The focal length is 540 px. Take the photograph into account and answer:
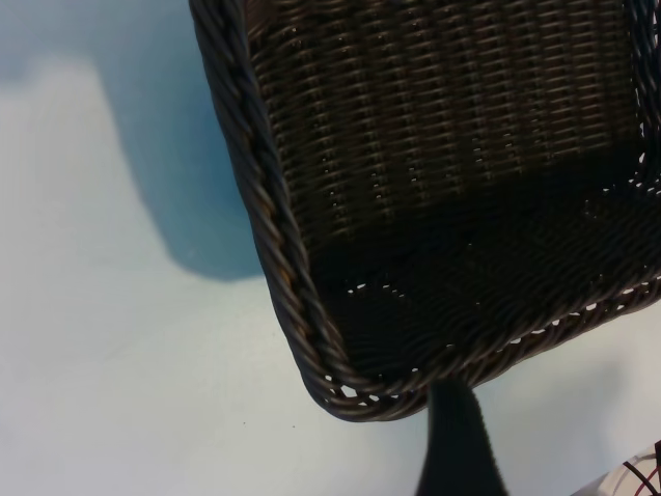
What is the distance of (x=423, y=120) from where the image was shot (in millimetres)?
213

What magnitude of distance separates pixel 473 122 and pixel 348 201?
6.4 cm

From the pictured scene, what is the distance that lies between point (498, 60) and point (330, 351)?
14.0 centimetres

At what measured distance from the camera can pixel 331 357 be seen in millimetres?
160

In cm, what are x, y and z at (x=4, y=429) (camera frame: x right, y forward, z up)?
(-11.1, 18.8, -6.2)

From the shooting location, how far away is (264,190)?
0.145 meters

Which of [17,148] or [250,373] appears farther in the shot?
[250,373]

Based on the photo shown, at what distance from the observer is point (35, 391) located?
19.0 cm

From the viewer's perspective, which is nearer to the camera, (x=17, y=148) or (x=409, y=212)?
(x=17, y=148)

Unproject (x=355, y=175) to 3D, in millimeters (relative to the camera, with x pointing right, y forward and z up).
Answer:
(10, 208, 28)

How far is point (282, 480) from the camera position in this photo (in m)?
0.239

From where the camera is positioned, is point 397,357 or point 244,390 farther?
point 244,390

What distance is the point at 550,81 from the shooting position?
22.9 cm

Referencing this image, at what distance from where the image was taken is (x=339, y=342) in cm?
16.5

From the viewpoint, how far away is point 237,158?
0.143 m

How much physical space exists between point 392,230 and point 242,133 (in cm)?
9.4

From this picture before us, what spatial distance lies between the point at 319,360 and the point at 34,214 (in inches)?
4.09

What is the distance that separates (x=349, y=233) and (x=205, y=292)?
0.059 m

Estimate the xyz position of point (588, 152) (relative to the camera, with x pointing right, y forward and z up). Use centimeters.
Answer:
(11.7, 24.2, 4.4)

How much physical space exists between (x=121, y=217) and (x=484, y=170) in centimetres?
14.5

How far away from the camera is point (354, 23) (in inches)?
7.69
